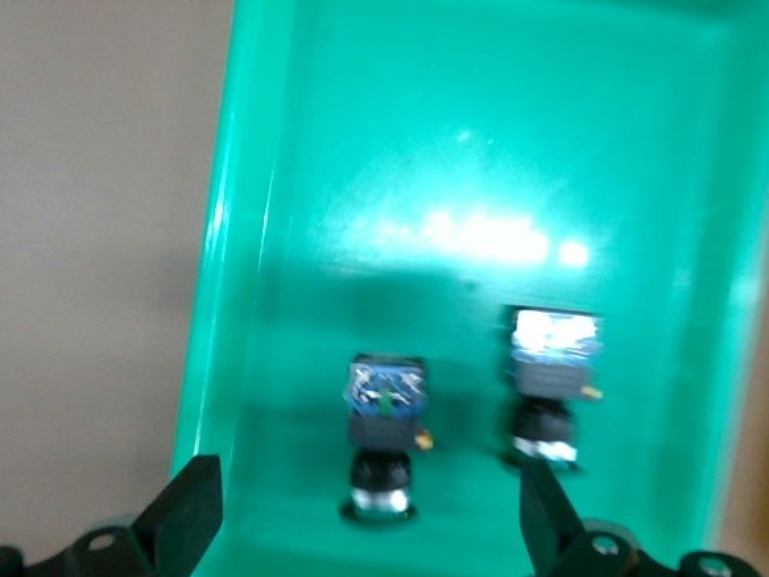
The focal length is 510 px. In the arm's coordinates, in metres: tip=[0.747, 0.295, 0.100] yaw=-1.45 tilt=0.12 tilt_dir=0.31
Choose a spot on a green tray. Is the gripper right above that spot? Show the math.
Green tray: pixel (454, 145)
Spot straight below the gripper: (387, 418)
Offset right in the image ≈ 0.033 m
Offset up in the image ≈ 0.129 m
Image right, in the arm's axes = (cos(yaw), sin(yaw)) = (cos(-1.45), sin(-1.45)) = (0.121, -0.993)
Image up, in the arm's axes = (-sin(yaw), cos(yaw)) = (0.993, 0.121)
Move = offset right * image right + offset up * image up = 0.033 * (0.121, -0.993) + 0.129 * (0.993, 0.121) = (0.132, -0.017) m
Target = tip + move = (0.747, 0.295) + (0.132, -0.017) = (0.879, 0.278) m
Length of the move = sqrt(0.132^2 + (-0.017)^2) = 0.133 m
Lined up (within 0.02 m)? 0.133 >= 0.02, so no
